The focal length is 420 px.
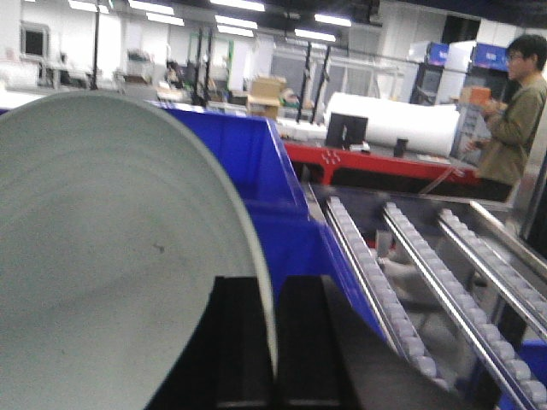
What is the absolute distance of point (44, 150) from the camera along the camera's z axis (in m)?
0.179

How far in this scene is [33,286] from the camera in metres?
0.185

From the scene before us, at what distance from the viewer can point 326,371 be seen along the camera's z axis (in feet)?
0.263

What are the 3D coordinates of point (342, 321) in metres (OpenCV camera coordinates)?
(0.015, 0.029, 0.093)

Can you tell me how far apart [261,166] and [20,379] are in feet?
2.913

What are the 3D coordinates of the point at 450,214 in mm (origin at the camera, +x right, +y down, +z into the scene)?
(434, 58, 1039)

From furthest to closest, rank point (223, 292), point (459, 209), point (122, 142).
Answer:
point (459, 209) → point (122, 142) → point (223, 292)

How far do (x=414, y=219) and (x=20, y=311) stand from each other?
980 mm

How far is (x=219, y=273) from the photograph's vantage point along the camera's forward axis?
0.524ft

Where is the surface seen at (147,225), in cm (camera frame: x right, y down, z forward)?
(-5.1, 1.4, 17.2)

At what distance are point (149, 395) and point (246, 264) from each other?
7.0 cm

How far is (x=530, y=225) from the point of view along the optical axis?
37.09 inches

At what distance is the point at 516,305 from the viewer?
834 mm

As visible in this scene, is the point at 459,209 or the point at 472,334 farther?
the point at 459,209

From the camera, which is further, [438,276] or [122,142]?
[438,276]

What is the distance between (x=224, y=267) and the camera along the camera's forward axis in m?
0.157

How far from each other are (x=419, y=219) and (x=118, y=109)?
981 millimetres

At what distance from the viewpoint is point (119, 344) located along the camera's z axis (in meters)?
0.172

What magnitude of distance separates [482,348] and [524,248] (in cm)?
32.6

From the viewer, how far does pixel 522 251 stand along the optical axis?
90.5cm

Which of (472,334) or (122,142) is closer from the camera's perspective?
(122,142)

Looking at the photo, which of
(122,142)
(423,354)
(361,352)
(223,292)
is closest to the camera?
(361,352)

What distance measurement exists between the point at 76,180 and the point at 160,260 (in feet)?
0.159
